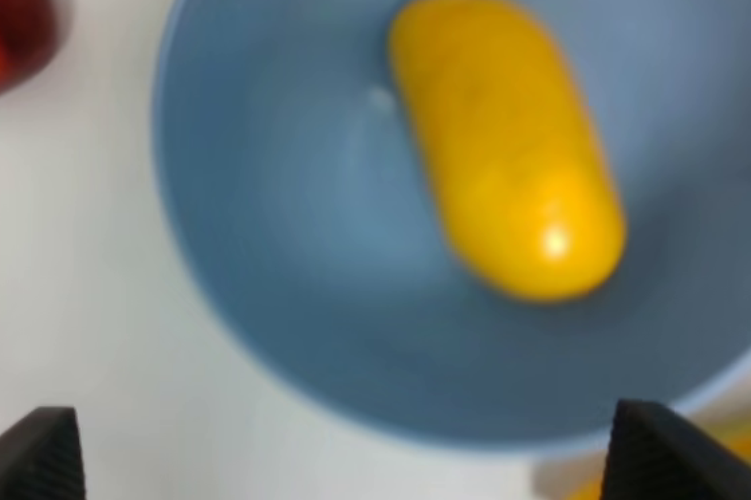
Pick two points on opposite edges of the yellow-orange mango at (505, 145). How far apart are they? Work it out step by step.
Real span ≈ 5.2 cm
Opposite edges: (426, 170), (589, 119)
Span in the image = sqrt((589 - 426)^2 + (170 - 119)^2) = 171 px
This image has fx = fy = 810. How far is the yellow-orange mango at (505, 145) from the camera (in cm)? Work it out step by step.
Depth = focal length * real span / span in the image = 810 * 5.2 / 171 = 24.6 cm
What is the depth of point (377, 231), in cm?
30.0
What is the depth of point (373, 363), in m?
0.254
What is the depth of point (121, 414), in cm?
35.3
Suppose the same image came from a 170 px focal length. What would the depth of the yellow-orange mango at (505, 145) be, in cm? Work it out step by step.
Depth = focal length * real span / span in the image = 170 * 5.2 / 171 = 5.2 cm
